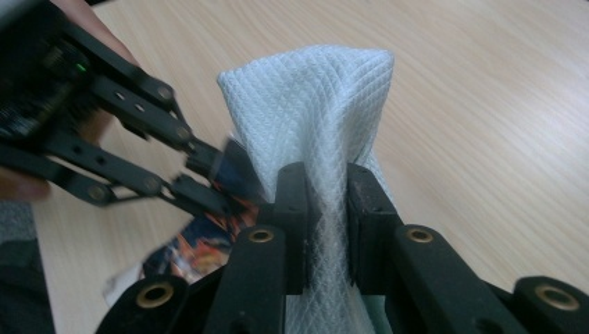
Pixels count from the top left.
In terms of distance from the camera, does the quilted cloth seen at x=313, y=105 exceed the spot at pixel x=196, y=294?
a) No b) Yes
b) Yes
Does the camera see the spot at pixel x=42, y=125 from a shorter distance than the spot at pixel x=127, y=28?
a) Yes b) No
a) Yes
Quick check: how far is the spot at pixel x=127, y=28 from the quilted cloth seen at x=313, y=105?
a) 8.2 centimeters b) 16.8 centimeters c) 34.2 centimeters d) 69.8 centimeters
c) 34.2 centimeters
the depth at the spot at pixel x=521, y=177?
a) 45.4 centimeters b) 23.9 centimeters
b) 23.9 centimeters
i need the depth for the spot at pixel x=242, y=258
a) 4.2 centimeters b) 2.8 centimeters c) 6.2 centimeters d) 1.9 centimeters
c) 6.2 centimeters
Next, the distance between the spot at pixel x=196, y=294 and the spot at pixel x=521, y=177.
a) 11.2 centimeters b) 41.7 centimeters c) 26.9 centimeters d) 17.3 centimeters
c) 26.9 centimeters
I want to know how far the spot at pixel x=581, y=184 is from the camera.
a) 23.5 centimeters b) 13.0 centimeters c) 7.2 centimeters
a) 23.5 centimeters
From where this photo was taken, how far away is the spot at pixel x=49, y=248?
a) 12.3 centimeters b) 22.3 centimeters
b) 22.3 centimeters
